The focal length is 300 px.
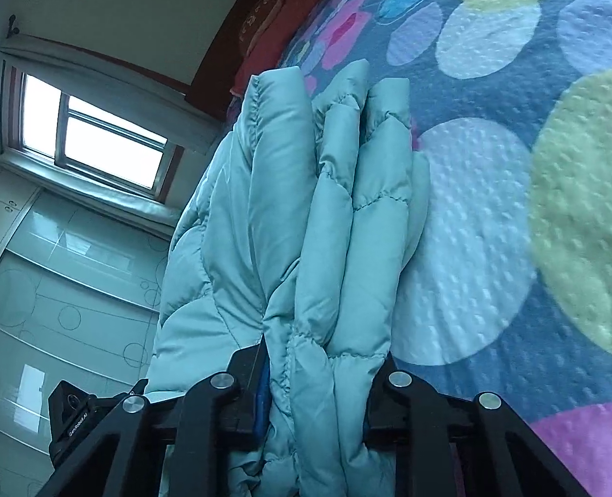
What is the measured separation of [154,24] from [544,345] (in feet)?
7.137

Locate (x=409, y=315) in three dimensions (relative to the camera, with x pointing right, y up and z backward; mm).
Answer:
(47, -31, -130)

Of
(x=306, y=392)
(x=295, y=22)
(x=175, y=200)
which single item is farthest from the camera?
(x=175, y=200)

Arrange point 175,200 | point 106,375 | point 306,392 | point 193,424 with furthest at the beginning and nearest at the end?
1. point 175,200
2. point 106,375
3. point 306,392
4. point 193,424

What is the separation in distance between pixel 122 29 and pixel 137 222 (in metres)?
1.607

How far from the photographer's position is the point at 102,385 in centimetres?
157.5

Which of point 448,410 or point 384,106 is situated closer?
point 448,410

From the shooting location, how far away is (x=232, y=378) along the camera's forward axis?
7.8cm

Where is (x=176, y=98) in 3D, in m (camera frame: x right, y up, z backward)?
(-0.853, 0.984, -1.658)

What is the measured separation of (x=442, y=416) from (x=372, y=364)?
0.031 m

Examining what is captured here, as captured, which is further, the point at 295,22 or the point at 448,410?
the point at 295,22

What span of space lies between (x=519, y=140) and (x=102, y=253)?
274.2cm

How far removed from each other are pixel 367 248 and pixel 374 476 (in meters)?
0.080

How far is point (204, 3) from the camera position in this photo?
126.2cm

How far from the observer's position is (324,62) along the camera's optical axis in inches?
15.99

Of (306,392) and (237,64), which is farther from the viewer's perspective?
(237,64)

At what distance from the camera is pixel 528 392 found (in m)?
0.068

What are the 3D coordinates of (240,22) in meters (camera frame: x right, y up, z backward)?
(-0.385, 1.297, -1.322)

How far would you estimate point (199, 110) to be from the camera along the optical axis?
173.4 centimetres

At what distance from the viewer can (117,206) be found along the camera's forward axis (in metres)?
2.162

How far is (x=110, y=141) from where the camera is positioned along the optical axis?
6.581 ft

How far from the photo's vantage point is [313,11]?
86.5cm

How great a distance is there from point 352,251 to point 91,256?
267.4 cm
